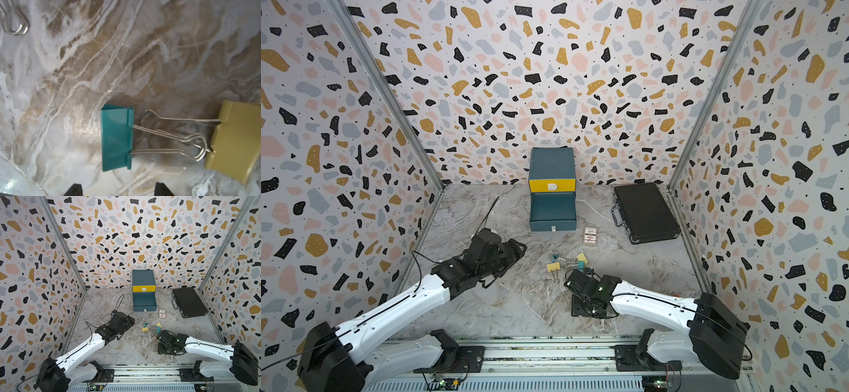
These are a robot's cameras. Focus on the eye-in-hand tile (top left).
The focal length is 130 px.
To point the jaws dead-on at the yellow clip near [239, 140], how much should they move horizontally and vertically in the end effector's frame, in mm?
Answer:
right 81, then up 34
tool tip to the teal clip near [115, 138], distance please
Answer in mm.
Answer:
35
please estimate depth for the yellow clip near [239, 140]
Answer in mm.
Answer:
89
